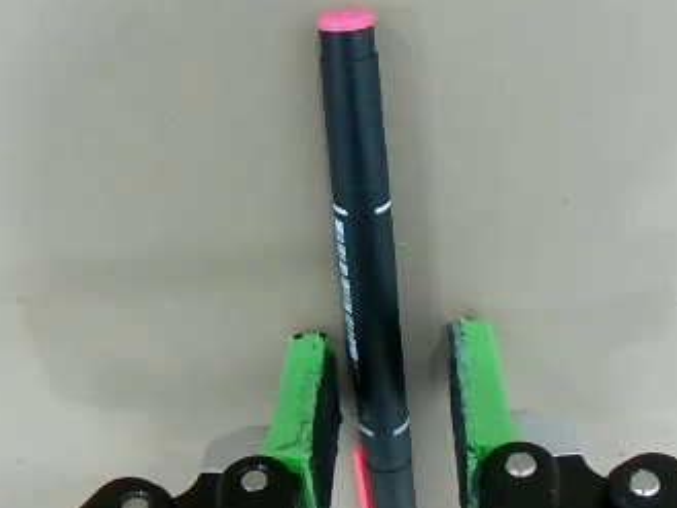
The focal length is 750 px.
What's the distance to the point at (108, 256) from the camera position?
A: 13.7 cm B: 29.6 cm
A: 13.7 cm
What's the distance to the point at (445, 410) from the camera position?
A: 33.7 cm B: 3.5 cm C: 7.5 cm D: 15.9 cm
D: 15.9 cm
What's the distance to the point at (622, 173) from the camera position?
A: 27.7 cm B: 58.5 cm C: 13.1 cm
C: 13.1 cm
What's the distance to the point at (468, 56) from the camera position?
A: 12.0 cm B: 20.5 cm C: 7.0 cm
A: 12.0 cm
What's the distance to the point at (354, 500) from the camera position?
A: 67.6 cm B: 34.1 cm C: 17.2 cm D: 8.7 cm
C: 17.2 cm
